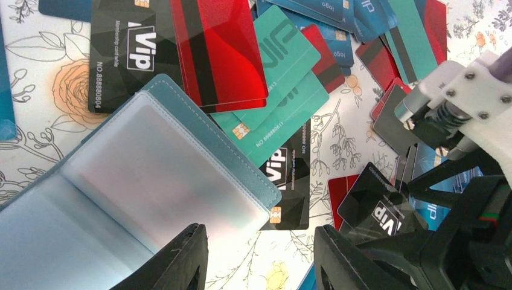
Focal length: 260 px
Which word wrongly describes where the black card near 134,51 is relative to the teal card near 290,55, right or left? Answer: right
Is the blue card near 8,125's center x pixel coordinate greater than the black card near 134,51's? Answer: no
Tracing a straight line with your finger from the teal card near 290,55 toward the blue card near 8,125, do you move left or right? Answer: left
